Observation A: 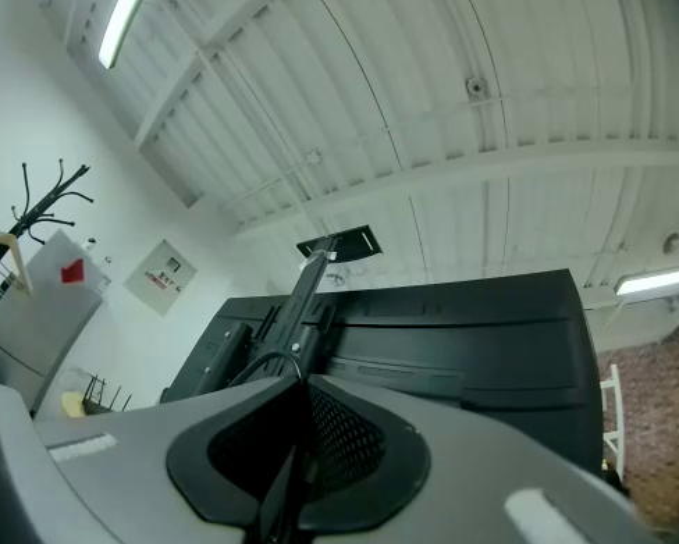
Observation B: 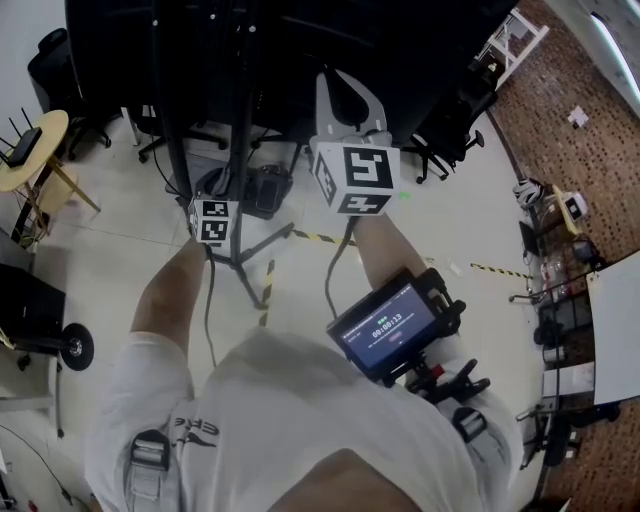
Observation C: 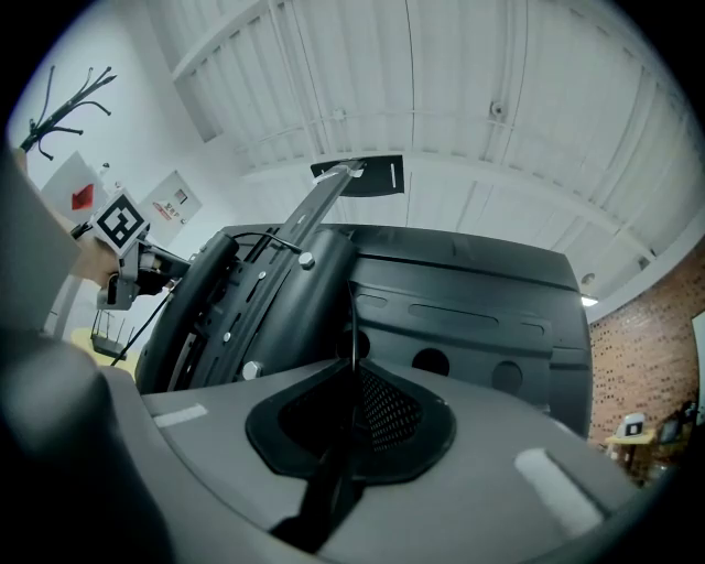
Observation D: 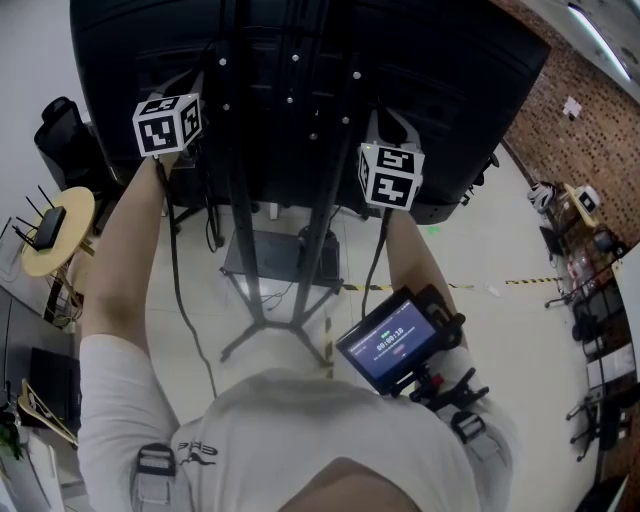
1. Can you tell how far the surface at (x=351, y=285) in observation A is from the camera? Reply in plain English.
261 cm.
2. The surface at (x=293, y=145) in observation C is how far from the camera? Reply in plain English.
It's roughly 131 cm from the lens.
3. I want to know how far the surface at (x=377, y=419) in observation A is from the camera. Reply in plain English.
The camera is 7 cm from the surface at (x=377, y=419) in observation A.
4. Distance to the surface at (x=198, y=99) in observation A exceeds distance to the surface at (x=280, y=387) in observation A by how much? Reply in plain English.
Just about 110 cm.
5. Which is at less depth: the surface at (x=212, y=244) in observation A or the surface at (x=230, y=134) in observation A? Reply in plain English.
The surface at (x=230, y=134) in observation A sits closer.
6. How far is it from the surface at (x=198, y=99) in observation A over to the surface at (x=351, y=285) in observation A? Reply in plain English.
Roughly 249 cm in a straight line.
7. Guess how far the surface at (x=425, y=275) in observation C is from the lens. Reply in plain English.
Roughly 25 cm from the viewpoint.
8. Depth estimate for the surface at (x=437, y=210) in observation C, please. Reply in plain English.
Around 150 cm.
